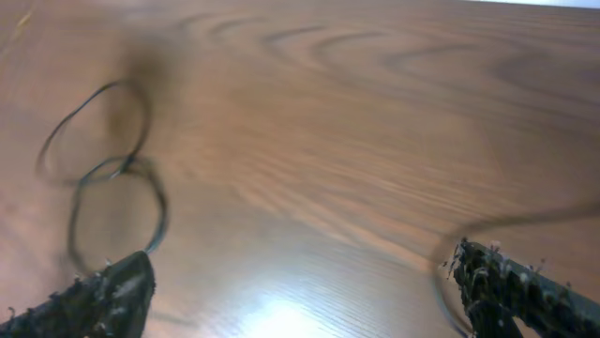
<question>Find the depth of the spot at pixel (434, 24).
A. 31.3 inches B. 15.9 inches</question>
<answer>B. 15.9 inches</answer>
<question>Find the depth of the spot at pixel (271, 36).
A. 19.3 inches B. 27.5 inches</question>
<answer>A. 19.3 inches</answer>
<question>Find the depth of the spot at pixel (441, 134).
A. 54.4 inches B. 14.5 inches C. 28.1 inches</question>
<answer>B. 14.5 inches</answer>
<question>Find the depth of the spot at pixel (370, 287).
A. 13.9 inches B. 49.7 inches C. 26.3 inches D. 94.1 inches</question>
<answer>A. 13.9 inches</answer>
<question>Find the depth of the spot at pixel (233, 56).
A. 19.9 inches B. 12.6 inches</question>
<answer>A. 19.9 inches</answer>
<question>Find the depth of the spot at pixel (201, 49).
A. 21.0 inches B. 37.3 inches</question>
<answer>A. 21.0 inches</answer>
